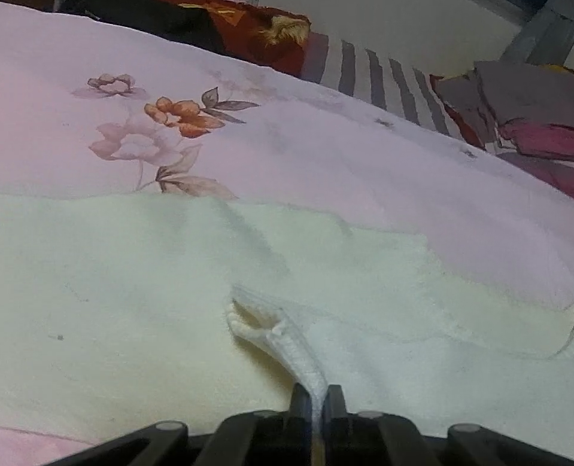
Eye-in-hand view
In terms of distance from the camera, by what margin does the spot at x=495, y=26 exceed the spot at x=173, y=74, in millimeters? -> 1191 millimeters
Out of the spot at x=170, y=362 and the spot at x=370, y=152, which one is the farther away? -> The spot at x=370, y=152
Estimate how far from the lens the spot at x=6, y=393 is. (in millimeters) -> 140 millimeters
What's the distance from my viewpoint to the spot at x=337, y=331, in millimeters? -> 196 millimeters
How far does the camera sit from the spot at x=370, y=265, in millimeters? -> 253 millimeters
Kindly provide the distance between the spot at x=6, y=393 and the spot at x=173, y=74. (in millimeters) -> 290 millimeters
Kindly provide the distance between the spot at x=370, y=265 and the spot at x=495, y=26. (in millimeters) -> 1753 millimeters
